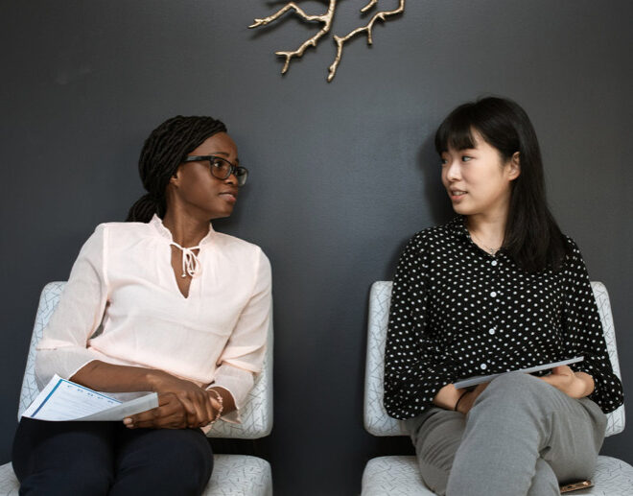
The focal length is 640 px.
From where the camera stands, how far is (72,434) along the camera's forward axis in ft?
4.57

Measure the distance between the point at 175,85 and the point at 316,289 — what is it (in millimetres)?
804

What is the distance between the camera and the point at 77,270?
1684mm

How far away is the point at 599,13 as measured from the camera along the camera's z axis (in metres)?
2.09

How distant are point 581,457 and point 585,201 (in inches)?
36.0

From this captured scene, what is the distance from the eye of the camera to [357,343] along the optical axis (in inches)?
80.8

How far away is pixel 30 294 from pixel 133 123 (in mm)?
652

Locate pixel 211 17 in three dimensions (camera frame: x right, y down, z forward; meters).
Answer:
(-0.34, -0.75, 2.09)

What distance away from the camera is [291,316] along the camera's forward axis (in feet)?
6.75

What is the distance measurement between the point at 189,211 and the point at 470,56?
103cm

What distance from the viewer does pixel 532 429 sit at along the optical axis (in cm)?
127

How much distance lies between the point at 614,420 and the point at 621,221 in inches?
25.2

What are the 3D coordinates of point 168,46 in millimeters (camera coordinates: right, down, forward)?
(-483, -656, 2098)

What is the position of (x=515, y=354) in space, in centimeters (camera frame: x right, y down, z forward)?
(53, 28, 171)

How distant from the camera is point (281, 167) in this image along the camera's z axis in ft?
6.77

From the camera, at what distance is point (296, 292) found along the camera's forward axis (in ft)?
6.75

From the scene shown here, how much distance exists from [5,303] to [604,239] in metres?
1.95

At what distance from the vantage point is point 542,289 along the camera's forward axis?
5.79 feet
